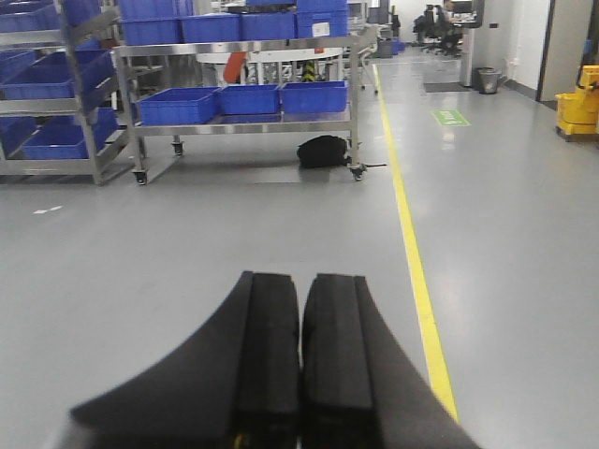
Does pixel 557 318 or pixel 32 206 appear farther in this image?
pixel 32 206

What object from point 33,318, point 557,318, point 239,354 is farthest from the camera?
point 33,318

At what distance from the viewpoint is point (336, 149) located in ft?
10.357

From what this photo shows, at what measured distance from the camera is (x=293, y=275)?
1.886m

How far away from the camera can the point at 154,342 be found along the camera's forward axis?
153.3cm

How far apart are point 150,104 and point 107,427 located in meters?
3.047

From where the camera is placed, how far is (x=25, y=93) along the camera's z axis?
2881 millimetres

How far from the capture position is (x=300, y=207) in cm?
254.3

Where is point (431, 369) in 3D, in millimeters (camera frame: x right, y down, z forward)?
(425, 486, 1373)

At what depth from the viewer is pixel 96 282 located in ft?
6.278

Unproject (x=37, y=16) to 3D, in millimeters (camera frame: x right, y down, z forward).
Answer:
(-1459, -1100, 2726)

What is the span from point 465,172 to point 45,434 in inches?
101.08

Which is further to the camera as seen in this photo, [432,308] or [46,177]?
[46,177]

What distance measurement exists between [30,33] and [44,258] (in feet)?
4.743

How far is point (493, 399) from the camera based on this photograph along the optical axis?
1255 mm

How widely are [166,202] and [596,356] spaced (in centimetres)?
215.4

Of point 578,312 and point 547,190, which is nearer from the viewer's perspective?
point 578,312

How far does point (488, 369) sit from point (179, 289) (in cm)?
112.7

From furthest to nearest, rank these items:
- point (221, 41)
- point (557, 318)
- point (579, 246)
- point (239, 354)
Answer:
point (221, 41) > point (579, 246) > point (557, 318) > point (239, 354)

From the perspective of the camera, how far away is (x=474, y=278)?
181.5cm

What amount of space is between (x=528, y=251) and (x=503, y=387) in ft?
2.850

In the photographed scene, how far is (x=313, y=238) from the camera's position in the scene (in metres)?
2.181

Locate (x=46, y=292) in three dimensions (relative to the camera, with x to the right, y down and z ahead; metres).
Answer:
(-0.968, 0.353, 1.872)
